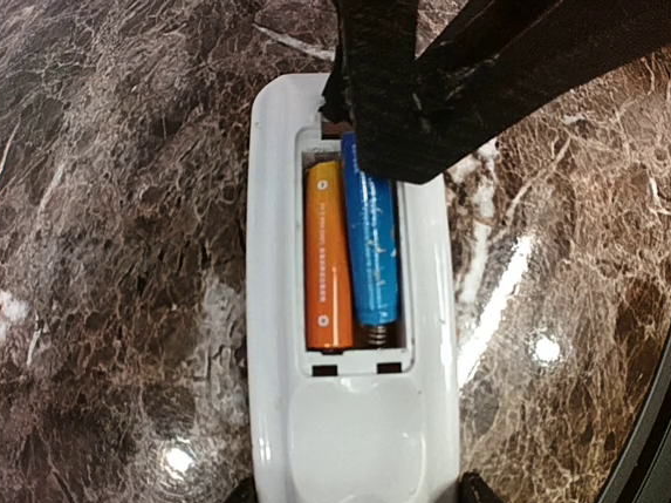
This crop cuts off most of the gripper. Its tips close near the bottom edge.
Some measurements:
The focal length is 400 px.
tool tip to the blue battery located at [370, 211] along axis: 2.2 centimeters
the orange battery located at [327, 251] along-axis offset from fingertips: 1.9 centimeters
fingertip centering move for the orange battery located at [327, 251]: Left 0.8 centimeters and up 5.8 centimeters
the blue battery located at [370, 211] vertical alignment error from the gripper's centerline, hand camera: Up 6.6 centimeters
